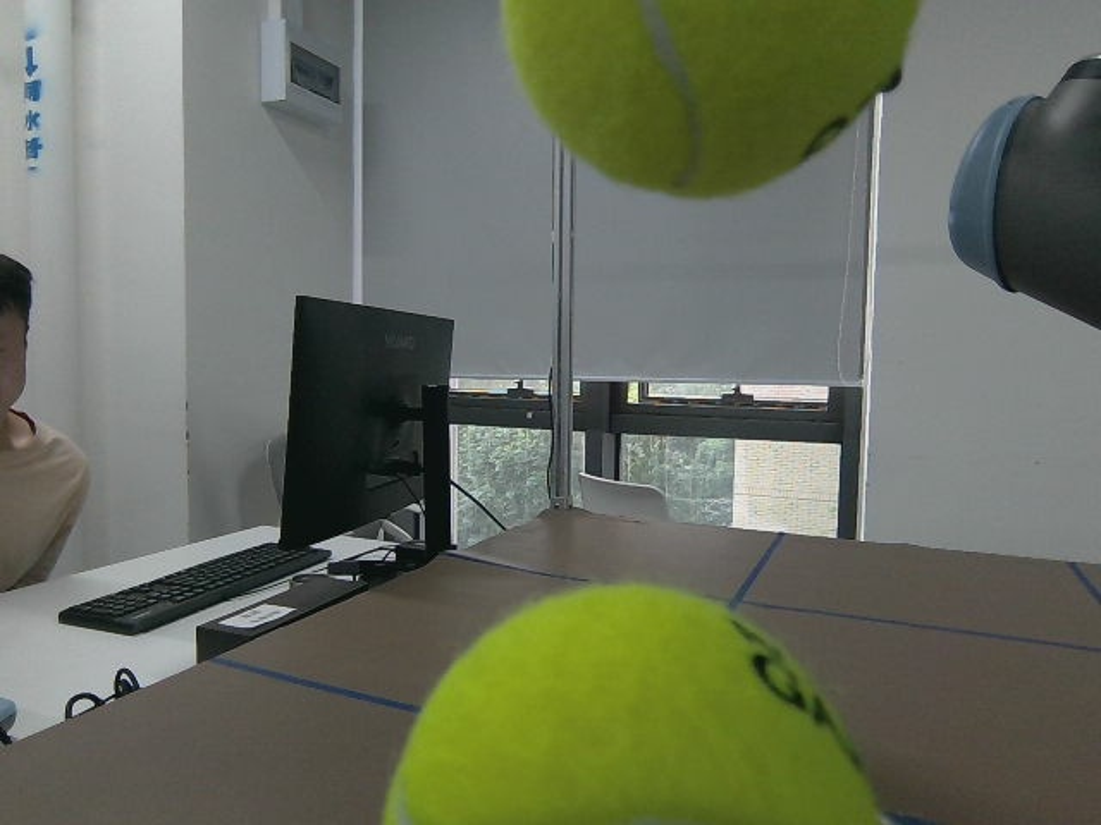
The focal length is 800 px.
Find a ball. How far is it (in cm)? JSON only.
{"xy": [616, 703], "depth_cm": 9.8}
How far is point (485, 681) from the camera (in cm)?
10.4
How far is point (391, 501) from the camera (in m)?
1.245
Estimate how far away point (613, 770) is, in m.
0.094
